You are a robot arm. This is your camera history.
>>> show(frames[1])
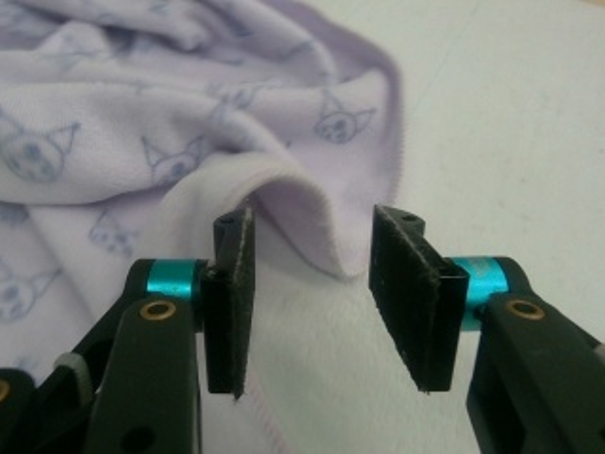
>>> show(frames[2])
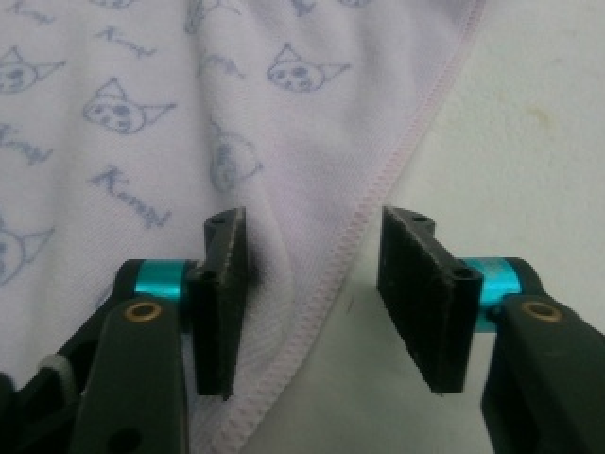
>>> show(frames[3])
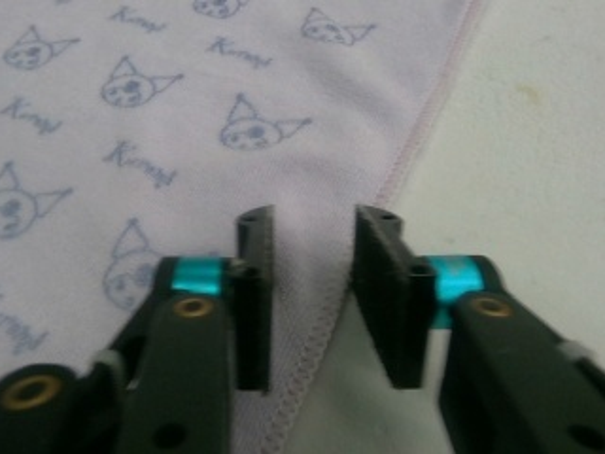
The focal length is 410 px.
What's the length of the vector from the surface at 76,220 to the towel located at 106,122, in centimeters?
4.4 centimetres
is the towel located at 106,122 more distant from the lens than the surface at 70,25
nope
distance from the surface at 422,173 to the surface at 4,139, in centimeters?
14.2 centimetres
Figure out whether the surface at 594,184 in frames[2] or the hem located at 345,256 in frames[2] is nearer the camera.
the hem located at 345,256 in frames[2]
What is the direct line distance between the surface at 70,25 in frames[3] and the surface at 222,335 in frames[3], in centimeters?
17.5 centimetres
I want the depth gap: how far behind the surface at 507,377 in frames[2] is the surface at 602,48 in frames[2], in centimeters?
10.1 centimetres
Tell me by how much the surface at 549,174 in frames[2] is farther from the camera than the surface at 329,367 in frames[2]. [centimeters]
3.9 centimetres
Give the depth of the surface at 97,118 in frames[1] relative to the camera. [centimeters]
15.7 centimetres
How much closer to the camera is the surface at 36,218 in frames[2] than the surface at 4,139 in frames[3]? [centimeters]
2.4 centimetres
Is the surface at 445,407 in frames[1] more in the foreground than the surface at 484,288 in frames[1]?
nope
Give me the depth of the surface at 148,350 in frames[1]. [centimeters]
5.8 centimetres
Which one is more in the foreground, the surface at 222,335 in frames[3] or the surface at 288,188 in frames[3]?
the surface at 222,335 in frames[3]
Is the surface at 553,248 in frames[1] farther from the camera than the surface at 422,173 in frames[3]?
yep
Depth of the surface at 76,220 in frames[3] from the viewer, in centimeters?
11.1 centimetres
